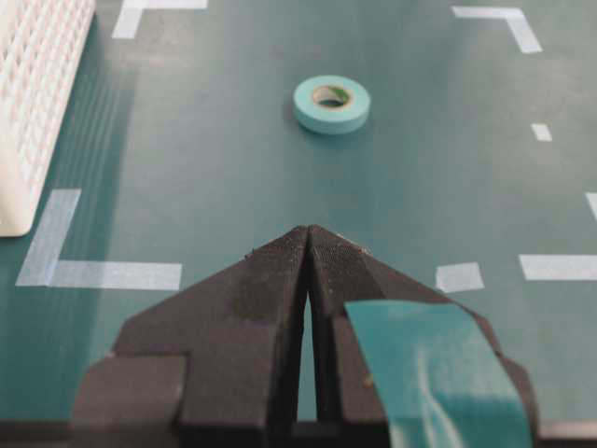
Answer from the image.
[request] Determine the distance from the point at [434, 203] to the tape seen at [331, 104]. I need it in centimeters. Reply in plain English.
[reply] 11.1cm
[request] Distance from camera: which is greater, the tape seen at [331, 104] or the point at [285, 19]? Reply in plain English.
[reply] The point at [285, 19] is deeper.
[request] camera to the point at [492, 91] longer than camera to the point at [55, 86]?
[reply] Yes.
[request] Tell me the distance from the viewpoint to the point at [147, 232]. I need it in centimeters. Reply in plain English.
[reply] I'd estimate 34.0cm.
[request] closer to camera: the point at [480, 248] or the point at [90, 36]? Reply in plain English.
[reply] the point at [480, 248]
